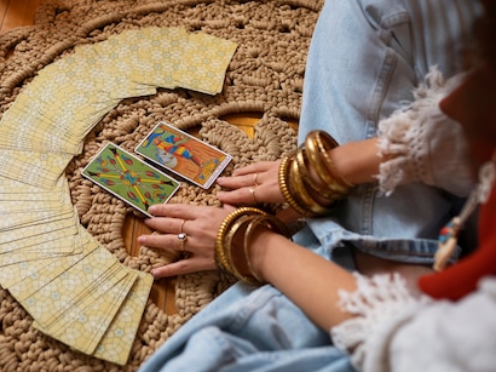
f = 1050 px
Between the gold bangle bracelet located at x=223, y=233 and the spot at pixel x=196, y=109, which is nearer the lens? the gold bangle bracelet located at x=223, y=233
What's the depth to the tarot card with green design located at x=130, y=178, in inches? 47.1in
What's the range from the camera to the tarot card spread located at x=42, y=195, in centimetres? 117.9cm
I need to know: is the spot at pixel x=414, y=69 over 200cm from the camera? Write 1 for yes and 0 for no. 0
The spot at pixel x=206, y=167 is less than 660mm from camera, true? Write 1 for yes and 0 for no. 0
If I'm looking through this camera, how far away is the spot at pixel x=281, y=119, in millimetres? 1263mm
